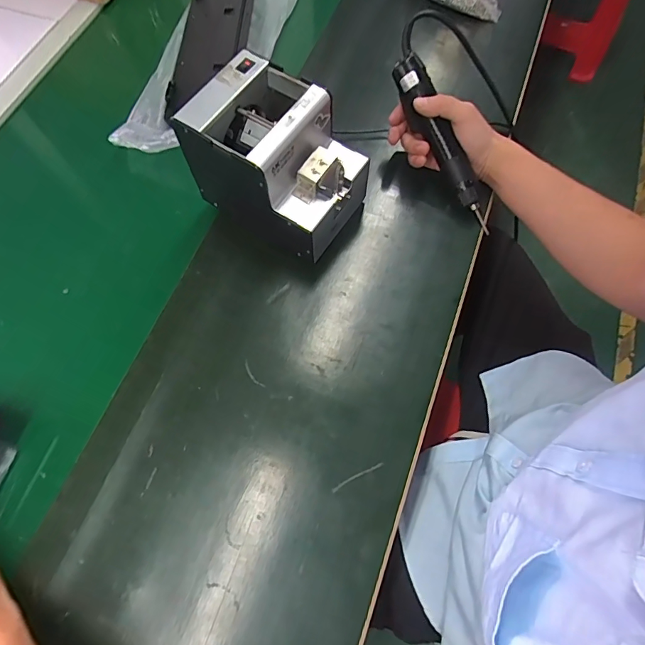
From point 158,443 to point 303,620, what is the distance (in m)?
0.230

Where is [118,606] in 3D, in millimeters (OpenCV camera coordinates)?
(-197, 274, 413)

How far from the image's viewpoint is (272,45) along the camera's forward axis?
67.3 centimetres

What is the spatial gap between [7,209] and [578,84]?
1995 mm

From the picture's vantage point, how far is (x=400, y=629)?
524 mm

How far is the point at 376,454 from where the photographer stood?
0.458 meters

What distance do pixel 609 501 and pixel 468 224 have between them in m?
0.375

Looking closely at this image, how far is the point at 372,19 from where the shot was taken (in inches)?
33.92

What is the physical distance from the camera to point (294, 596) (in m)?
0.411

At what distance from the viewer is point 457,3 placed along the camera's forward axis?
0.706 metres

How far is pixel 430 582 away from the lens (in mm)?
501

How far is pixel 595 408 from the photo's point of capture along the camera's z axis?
0.354m

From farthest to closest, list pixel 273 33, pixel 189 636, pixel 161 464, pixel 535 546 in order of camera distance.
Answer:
1. pixel 273 33
2. pixel 161 464
3. pixel 189 636
4. pixel 535 546

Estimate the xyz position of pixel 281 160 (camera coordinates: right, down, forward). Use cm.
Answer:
(-4.3, -17.0, 44.7)

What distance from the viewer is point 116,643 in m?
0.402

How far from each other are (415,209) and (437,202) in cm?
3.3

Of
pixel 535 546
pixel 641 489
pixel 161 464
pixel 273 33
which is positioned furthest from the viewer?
pixel 273 33

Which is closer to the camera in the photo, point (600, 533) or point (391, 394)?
point (600, 533)

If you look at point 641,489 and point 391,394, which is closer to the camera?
point 641,489

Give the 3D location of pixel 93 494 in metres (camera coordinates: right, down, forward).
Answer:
(-0.239, 0.180, 0.445)

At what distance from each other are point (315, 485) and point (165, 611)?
184 millimetres

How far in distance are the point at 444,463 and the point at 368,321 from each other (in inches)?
8.66
